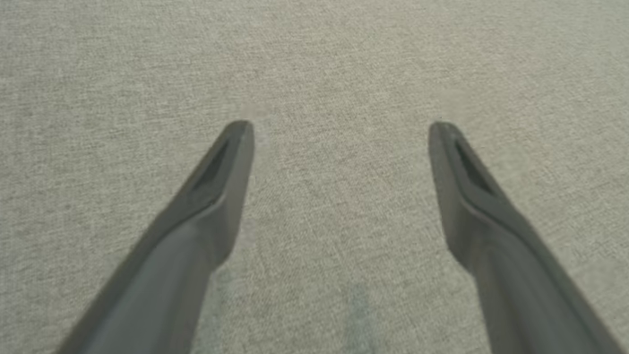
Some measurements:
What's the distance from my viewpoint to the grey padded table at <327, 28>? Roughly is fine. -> 10 in
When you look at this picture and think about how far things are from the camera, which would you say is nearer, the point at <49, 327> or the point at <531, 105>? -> the point at <49, 327>
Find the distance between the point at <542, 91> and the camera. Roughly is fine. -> 10 in
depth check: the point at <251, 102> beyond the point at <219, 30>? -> no
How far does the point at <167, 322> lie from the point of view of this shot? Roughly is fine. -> 3 in
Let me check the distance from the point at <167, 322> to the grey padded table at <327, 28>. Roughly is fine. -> 9 in
